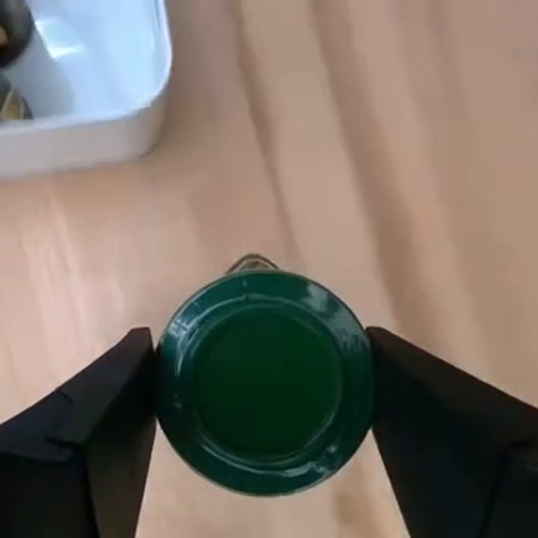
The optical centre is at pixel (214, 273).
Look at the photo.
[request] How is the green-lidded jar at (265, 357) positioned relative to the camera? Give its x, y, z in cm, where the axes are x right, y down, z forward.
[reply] [0.9, 1.6, 9.1]
